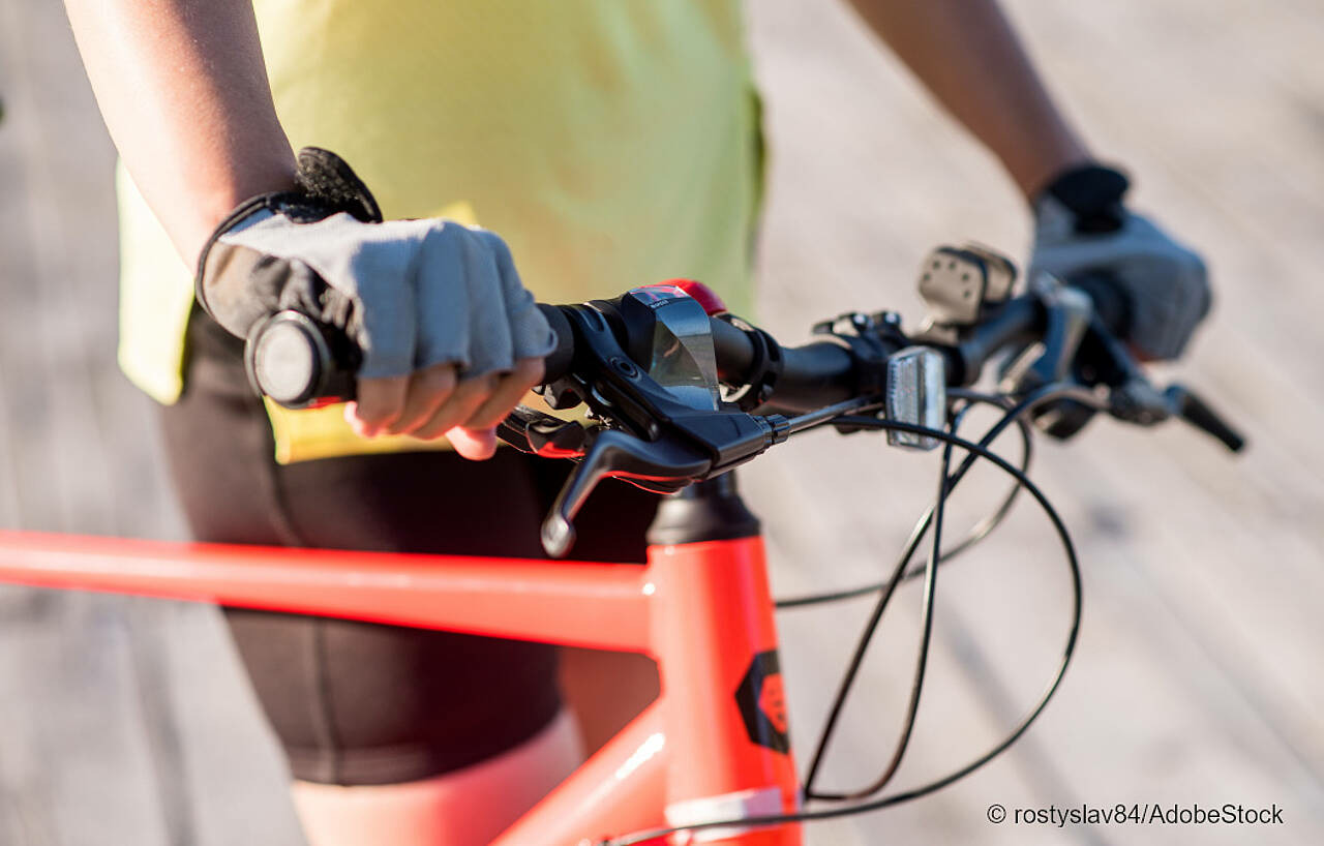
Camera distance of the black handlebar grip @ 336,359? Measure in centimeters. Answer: 59
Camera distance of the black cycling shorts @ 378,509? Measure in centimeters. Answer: 93
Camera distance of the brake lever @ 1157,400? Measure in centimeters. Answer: 98
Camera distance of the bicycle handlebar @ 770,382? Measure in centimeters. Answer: 73
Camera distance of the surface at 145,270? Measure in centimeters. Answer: 90
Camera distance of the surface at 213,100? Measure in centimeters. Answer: 65
